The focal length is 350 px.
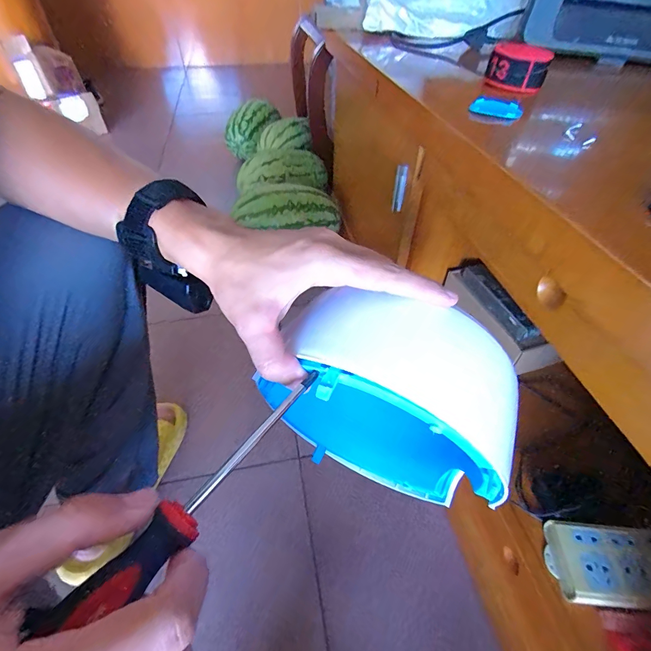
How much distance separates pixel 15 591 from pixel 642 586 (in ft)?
1.780

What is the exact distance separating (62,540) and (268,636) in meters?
0.497

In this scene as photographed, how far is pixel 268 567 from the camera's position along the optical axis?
1.790 feet

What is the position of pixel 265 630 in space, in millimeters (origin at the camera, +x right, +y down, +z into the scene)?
(-84, 428, 497)

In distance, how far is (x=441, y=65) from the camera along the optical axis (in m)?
0.690

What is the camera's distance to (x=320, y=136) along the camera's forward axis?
139.2 cm

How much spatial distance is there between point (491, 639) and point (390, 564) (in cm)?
14.9

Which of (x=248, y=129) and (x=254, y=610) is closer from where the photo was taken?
(x=254, y=610)

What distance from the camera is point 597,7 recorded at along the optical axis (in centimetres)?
58.8

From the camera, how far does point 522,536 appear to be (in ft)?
1.411

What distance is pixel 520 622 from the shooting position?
1.364ft

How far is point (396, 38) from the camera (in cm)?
72.9

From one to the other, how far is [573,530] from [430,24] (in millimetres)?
928

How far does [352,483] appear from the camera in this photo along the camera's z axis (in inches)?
23.69

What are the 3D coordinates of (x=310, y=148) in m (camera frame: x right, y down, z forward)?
(-0.054, -0.642, 1.285)

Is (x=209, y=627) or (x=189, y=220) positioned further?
(x=209, y=627)

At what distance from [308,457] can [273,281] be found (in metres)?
0.478

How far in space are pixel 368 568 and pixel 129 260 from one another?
0.538 meters

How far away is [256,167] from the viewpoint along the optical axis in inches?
43.12

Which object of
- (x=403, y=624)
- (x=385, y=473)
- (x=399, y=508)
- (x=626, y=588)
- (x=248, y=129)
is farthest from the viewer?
(x=248, y=129)

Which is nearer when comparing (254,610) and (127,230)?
(127,230)

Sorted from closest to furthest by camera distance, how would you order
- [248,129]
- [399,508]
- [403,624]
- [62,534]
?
[62,534]
[403,624]
[399,508]
[248,129]

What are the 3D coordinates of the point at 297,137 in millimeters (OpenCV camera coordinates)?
(-102, -684, 1288)
